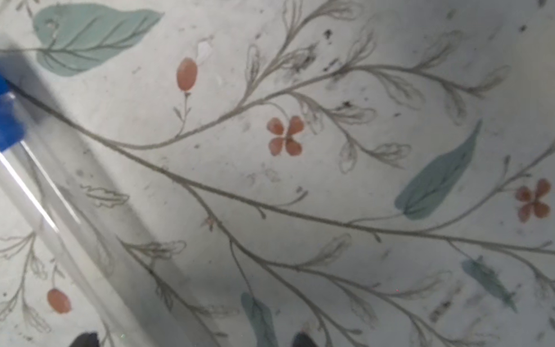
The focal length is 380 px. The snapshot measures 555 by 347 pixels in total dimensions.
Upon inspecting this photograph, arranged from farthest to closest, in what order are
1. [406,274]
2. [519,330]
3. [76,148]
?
[519,330] > [406,274] > [76,148]

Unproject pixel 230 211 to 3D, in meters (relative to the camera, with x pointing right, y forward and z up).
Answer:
(-0.015, 0.112, -0.010)

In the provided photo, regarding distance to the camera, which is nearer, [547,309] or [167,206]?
[167,206]

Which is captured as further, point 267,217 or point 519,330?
point 519,330

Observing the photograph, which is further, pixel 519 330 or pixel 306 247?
pixel 519 330

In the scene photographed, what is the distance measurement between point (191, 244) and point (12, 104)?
0.061 meters

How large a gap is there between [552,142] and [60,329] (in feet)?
0.532

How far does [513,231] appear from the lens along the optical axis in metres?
0.147

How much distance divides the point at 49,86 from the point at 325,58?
7.6 cm

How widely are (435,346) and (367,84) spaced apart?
0.090 metres

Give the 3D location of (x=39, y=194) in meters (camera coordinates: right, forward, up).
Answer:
(-0.065, 0.093, -0.006)

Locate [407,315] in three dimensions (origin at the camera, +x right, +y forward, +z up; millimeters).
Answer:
(40, 142, -43)

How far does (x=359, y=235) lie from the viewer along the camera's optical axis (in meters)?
0.128

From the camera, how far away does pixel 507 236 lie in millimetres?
146

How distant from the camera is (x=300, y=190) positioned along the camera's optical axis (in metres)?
0.118

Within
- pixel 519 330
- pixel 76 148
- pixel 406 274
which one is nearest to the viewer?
pixel 76 148

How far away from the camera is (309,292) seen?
0.419 ft

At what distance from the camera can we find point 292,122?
0.366ft

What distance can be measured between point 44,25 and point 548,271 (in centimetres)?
17.7

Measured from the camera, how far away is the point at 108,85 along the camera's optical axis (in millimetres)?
92

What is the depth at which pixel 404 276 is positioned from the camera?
0.138m

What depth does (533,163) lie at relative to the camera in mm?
142

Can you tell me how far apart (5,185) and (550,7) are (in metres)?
0.164
